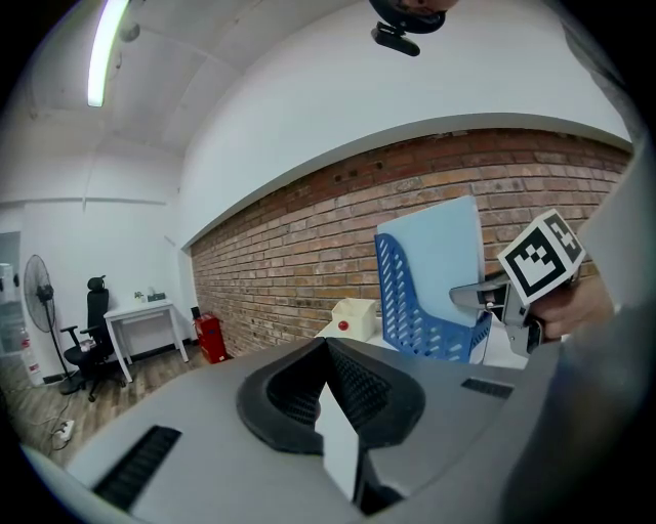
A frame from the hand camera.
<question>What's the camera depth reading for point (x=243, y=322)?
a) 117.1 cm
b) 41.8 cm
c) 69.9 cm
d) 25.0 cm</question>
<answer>a</answer>
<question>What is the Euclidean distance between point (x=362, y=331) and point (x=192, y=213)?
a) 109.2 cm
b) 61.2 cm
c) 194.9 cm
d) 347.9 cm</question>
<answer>c</answer>
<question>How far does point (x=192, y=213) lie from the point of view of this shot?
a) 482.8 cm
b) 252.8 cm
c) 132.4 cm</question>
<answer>c</answer>
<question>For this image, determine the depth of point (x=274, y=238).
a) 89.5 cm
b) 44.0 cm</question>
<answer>a</answer>
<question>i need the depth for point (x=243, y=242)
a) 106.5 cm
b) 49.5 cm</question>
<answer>a</answer>
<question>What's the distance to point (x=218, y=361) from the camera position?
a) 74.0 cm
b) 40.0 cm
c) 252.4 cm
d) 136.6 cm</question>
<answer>d</answer>
